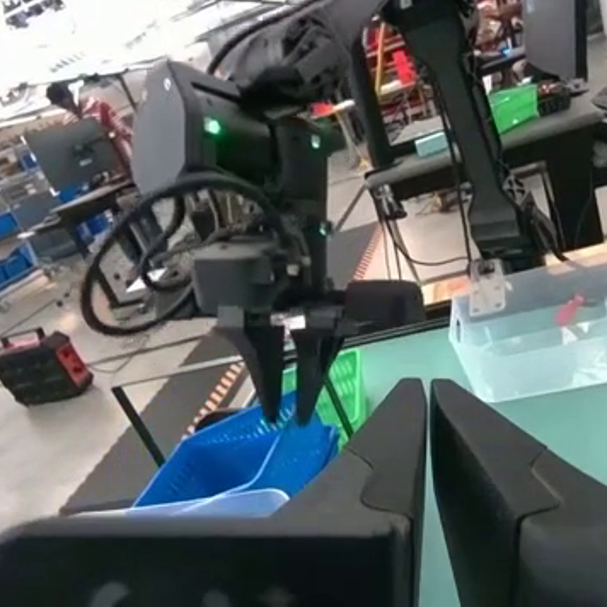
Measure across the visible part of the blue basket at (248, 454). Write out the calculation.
Real size ≈ 16.6 cm
Edge pixels: (141, 495), (335, 430)
Size in pixels = sqrt((335 - 141)^2 + (495 - 430)^2) = 205 px
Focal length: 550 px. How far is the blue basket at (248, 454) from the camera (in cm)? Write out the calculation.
Distance from the camera = focal length * real size / size in pixels = 550 * 16.6 / 205 = 44.5 cm
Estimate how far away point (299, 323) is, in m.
0.371
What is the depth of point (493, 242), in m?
0.665
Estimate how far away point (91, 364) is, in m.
3.726
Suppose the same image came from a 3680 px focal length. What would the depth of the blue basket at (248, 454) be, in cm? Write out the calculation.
Distance from the camera = focal length * real size / size in pixels = 3680 * 16.6 / 205 = 298.0 cm
